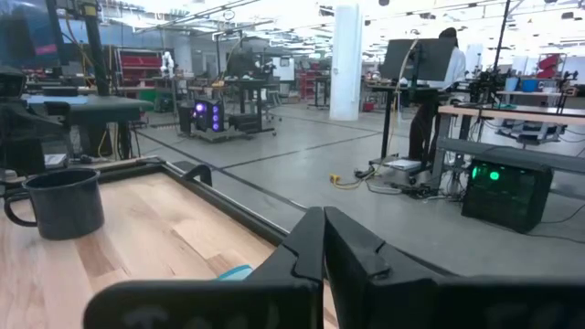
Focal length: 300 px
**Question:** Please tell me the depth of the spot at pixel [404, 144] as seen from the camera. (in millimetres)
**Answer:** 3986 mm

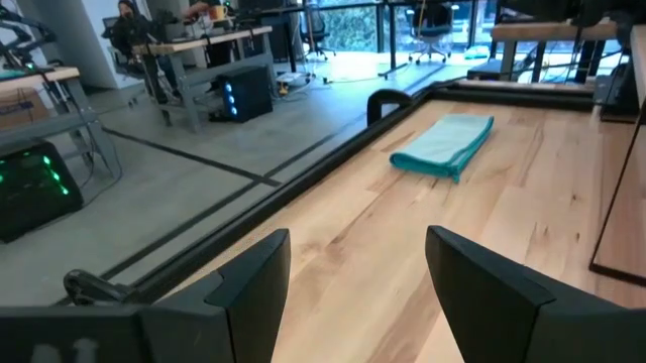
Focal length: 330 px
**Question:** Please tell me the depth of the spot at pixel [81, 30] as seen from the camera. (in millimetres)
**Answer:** 4944 mm

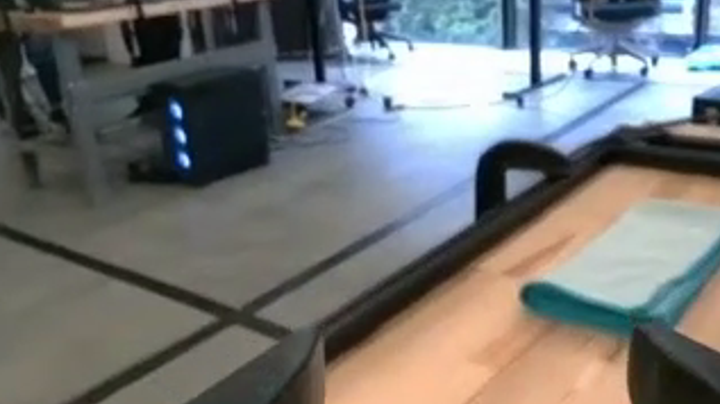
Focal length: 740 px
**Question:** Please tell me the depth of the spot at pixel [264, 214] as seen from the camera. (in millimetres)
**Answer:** 3099 mm

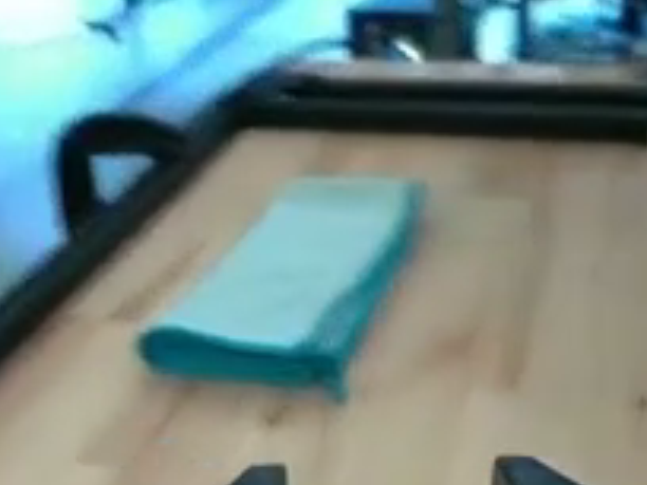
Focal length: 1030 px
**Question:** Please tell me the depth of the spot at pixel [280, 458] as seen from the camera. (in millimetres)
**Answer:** 425 mm

